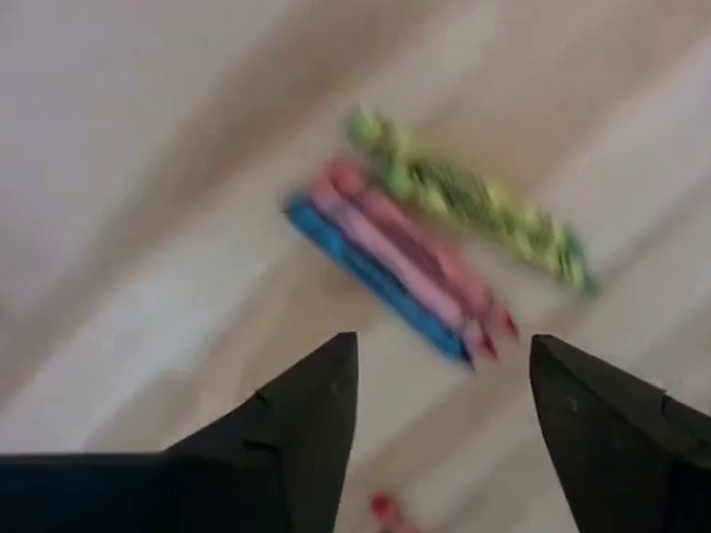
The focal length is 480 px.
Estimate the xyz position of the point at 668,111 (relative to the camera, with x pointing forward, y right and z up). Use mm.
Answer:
(144, 101, 50)

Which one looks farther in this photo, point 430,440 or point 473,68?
point 430,440

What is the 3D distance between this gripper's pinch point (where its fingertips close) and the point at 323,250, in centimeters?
6.0

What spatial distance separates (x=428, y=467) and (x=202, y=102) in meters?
0.17

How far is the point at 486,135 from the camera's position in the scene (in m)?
0.14

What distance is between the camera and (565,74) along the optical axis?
0.14m

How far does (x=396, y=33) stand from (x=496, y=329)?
0.342 ft

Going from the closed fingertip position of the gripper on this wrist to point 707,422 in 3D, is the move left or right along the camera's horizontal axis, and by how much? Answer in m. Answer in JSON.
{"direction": "right", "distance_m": 0.028}

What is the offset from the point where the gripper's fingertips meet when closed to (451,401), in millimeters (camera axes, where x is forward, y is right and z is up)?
(80, 17, -34)

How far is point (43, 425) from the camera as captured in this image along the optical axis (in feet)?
0.57

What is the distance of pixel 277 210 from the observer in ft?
0.48

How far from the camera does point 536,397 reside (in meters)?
0.10

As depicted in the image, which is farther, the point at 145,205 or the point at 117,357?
the point at 117,357

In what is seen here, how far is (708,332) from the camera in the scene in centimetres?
18.7

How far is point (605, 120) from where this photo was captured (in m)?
0.14

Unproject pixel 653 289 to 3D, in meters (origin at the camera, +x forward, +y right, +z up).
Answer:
(0.174, 0.115, -0.009)

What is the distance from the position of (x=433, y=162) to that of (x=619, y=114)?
0.06m

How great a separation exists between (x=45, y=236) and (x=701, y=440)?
0.16m

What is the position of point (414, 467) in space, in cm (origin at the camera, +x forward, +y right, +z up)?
(20.2, 2.5, -8.6)

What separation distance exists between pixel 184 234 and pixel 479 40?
0.10 m

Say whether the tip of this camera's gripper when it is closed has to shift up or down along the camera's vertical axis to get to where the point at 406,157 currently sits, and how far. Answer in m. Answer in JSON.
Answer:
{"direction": "up", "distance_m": 0.052}

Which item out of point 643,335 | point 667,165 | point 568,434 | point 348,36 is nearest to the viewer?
point 568,434

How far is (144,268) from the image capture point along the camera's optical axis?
15.1cm

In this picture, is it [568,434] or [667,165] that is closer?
[568,434]

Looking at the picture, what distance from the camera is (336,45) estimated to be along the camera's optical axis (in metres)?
0.13

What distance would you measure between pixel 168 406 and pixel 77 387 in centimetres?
2.9

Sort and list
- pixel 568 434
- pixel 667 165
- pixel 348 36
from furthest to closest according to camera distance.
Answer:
pixel 667 165 → pixel 348 36 → pixel 568 434
